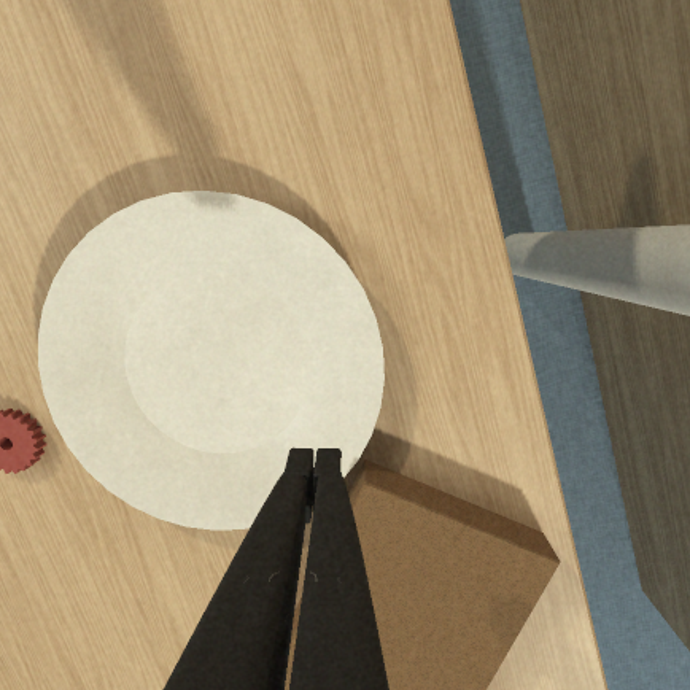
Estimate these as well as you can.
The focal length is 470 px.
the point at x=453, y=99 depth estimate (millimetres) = 214
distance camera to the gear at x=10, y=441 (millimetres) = 264
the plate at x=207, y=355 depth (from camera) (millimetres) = 243
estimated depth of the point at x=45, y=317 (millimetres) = 231
